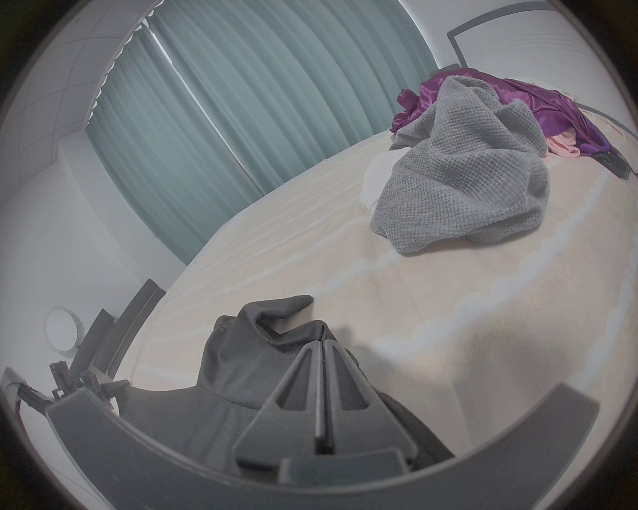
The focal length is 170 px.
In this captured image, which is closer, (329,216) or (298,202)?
(329,216)

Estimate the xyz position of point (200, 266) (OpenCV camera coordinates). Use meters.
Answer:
(-0.434, 0.044, 0.555)

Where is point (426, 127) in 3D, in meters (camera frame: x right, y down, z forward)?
(0.129, -0.153, 0.155)

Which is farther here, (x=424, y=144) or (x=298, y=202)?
(x=298, y=202)

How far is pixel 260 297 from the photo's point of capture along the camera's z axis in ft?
0.69

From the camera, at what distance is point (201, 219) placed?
161.2cm

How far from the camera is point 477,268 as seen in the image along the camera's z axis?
9.4cm

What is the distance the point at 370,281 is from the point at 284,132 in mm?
1356

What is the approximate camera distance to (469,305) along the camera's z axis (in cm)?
8.2

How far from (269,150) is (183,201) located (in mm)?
1114

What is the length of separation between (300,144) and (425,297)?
135.8 cm

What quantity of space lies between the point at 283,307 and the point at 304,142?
1.32m

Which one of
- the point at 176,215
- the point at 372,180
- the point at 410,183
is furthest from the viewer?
the point at 176,215

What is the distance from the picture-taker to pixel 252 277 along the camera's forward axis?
262 millimetres

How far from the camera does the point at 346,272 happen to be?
0.16 m

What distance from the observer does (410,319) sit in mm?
100

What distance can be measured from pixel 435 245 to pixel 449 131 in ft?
0.31

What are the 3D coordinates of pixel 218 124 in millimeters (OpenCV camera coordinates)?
(-789, -1026, 1028)

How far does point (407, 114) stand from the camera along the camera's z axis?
208mm

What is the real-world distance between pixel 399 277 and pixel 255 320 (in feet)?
0.42

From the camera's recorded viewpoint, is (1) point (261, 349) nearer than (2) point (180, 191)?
Yes

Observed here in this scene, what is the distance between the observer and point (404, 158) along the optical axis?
0.509ft

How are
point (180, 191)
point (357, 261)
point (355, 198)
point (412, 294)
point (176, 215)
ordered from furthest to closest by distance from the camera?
point (176, 215)
point (180, 191)
point (355, 198)
point (357, 261)
point (412, 294)
